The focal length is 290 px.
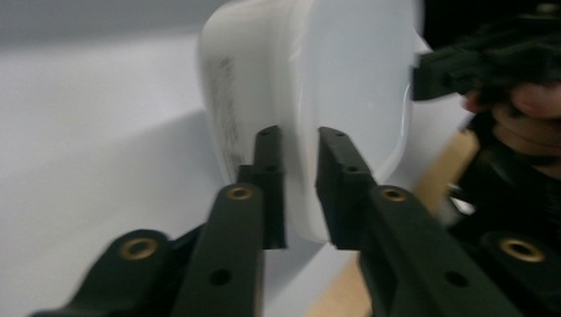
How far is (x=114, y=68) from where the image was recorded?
6.40 inches

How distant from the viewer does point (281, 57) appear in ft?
0.341

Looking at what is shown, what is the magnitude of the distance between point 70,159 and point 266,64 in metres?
0.103

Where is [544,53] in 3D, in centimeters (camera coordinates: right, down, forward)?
(13.9, -5.6, 15.1)

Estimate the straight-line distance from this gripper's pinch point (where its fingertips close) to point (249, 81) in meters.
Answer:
0.040

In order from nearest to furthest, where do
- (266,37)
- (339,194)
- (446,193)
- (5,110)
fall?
(339,194), (266,37), (5,110), (446,193)

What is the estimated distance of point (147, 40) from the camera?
0.182 m

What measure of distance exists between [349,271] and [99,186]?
0.159m

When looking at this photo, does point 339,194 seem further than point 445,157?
No

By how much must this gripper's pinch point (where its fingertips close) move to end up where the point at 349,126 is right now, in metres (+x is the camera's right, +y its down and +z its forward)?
(0.029, -0.020, 0.049)

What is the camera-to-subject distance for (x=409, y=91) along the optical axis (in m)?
0.185

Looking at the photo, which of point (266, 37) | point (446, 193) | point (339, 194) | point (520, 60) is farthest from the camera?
point (446, 193)

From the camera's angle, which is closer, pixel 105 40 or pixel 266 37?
pixel 266 37

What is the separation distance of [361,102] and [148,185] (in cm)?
12.3

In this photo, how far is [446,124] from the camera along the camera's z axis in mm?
391

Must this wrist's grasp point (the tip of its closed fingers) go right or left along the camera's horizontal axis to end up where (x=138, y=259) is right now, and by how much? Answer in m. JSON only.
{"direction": "left", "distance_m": 0.038}

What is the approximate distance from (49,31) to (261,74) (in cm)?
12.7

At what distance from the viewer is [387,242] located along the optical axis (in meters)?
0.063

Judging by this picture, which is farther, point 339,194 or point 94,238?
point 94,238

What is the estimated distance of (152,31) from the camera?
0.187 meters

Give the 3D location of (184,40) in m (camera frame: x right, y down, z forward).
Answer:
(-0.067, -0.082, 0.198)

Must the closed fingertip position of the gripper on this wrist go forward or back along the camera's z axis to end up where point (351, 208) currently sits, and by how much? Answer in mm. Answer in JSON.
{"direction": "back", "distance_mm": 29}

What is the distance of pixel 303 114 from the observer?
0.358 feet

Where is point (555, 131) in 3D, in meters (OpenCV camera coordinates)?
(0.181, -0.018, 0.188)

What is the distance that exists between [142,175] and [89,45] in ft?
0.269

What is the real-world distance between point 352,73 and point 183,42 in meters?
0.120

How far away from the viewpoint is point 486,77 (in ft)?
0.555
